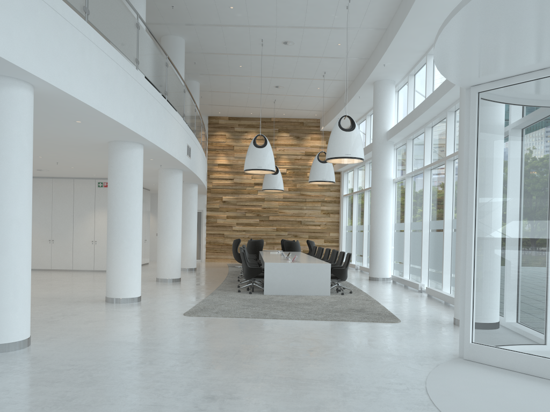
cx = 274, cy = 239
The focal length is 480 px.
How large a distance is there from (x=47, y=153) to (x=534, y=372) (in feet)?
33.7

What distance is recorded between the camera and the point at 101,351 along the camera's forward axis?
18.1 ft

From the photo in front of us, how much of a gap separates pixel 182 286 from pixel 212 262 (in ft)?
31.2

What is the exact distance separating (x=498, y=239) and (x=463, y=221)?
462 millimetres

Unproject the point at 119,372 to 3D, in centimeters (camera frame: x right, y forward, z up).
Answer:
(-153, 470, -132)

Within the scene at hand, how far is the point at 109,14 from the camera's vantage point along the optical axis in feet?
23.5

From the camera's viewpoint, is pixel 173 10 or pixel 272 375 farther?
pixel 173 10

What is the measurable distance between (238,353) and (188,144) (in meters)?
8.35

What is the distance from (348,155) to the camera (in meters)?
10.5

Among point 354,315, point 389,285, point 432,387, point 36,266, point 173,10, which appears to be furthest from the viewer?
point 36,266

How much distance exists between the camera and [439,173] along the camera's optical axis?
1157cm

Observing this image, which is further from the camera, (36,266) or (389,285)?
(36,266)

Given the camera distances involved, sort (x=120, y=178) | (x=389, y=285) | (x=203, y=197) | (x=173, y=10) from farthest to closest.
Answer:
(x=203, y=197), (x=389, y=285), (x=173, y=10), (x=120, y=178)

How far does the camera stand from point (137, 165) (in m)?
9.21

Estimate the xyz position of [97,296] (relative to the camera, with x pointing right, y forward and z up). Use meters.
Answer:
(-3.69, 9.91, -1.21)

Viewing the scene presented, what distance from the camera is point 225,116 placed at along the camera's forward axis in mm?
21832

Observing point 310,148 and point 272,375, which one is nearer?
point 272,375

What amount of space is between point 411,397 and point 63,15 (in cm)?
582

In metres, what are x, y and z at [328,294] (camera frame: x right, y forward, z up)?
(1.22, 10.76, -1.25)

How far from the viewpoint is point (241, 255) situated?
10.9 metres

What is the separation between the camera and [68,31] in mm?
5929

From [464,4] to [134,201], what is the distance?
7.04 m

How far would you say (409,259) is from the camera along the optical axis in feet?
45.5
